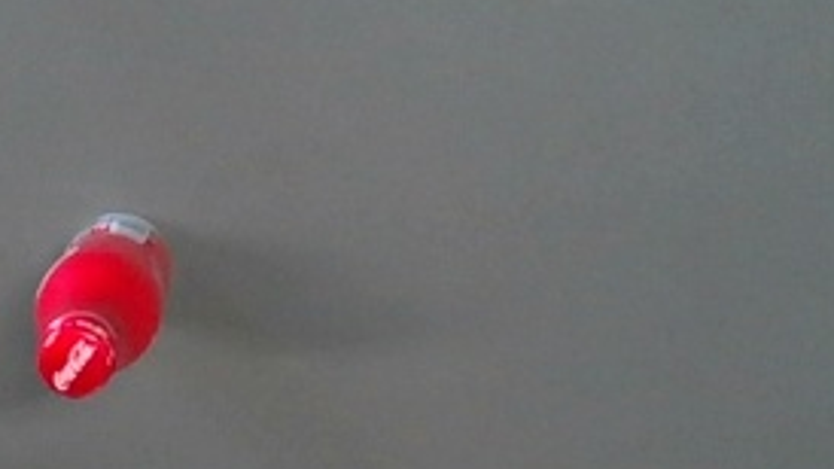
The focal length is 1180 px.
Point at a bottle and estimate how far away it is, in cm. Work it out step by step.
Position in the image: (98, 303)
Endpoints: (53, 269), (148, 345)
Size in the image = sqrt((148 - 53)^2 + (345 - 269)^2) = 122 px
Physical size ≈ 5.0 cm
Depth = focal length * physical size / size in the image = 1180 * 5.0 / 122 = 48.4 cm
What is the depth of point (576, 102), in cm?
57.3
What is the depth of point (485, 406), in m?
0.613
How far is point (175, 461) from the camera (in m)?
0.613
